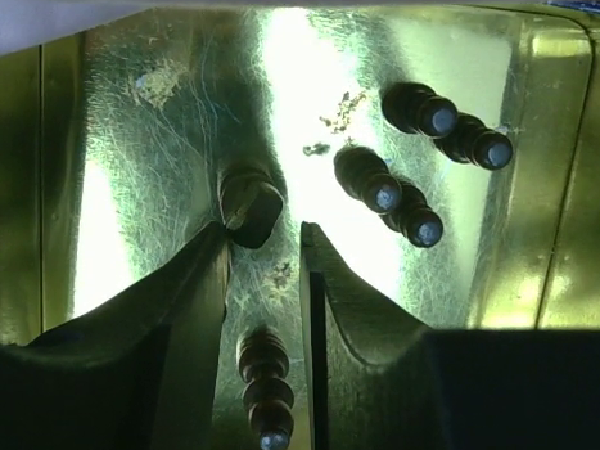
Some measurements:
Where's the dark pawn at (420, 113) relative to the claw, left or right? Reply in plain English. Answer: With respect to the fingers, the dark pawn at (420, 113) is located on the right.
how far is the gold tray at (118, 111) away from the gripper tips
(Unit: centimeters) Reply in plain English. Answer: The distance separating the gold tray at (118, 111) from the fingertips is 5.7 cm.
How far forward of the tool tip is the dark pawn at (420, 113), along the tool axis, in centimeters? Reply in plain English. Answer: In the pointing direction, the distance still to close between the jaws and the dark pawn at (420, 113) is 2.6 cm.
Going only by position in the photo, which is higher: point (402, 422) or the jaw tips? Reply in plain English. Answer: In the photo, the jaw tips appear higher than point (402, 422).
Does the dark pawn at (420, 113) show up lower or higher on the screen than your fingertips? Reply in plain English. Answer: The dark pawn at (420, 113) is higher in the image.
